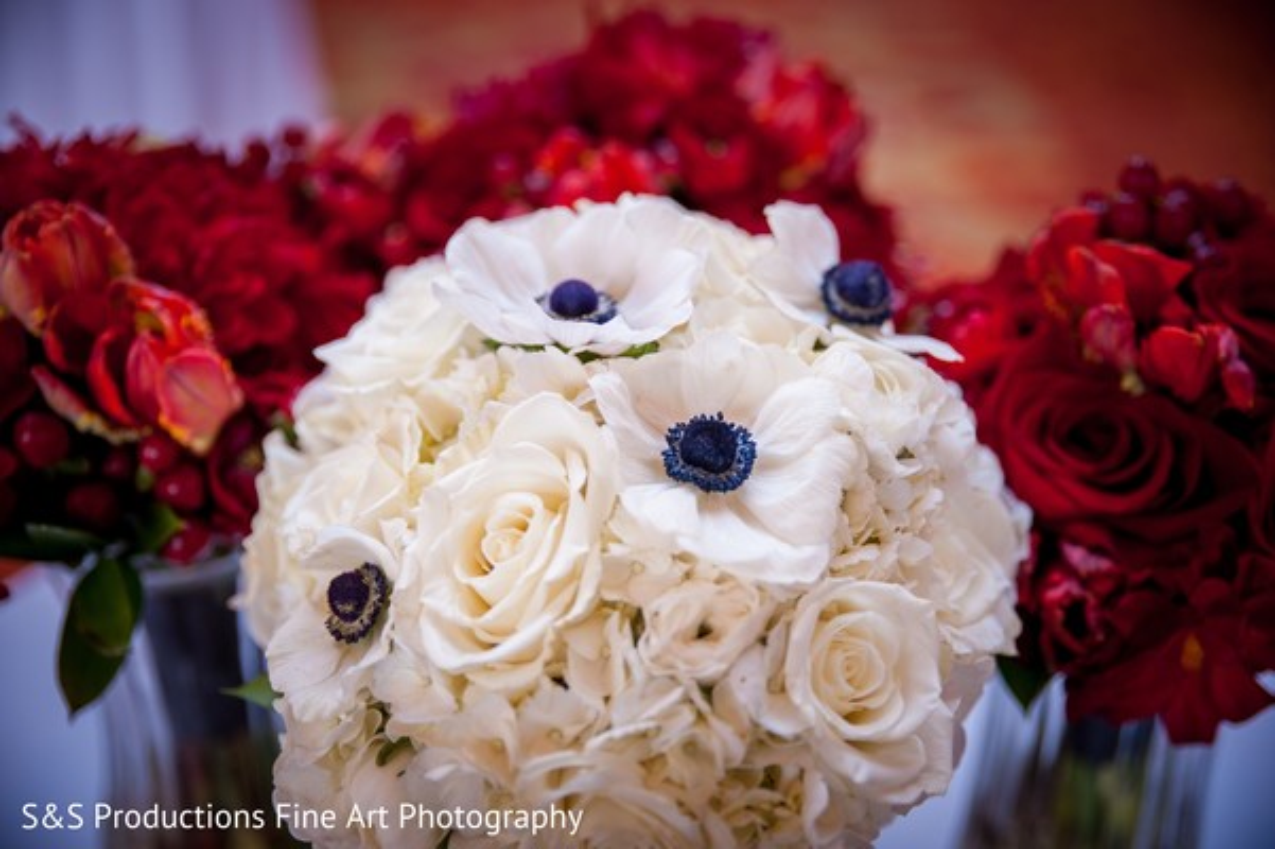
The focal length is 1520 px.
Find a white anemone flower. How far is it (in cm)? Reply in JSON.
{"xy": [578, 274], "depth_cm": 45.9}
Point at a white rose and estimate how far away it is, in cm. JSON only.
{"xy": [510, 546], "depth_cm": 38.8}
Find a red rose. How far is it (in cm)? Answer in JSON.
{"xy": [1108, 453], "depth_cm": 48.4}
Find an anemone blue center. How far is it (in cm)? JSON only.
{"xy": [709, 453], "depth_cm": 39.0}
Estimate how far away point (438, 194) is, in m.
0.626
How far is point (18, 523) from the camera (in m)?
0.495
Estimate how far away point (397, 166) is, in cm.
66.6
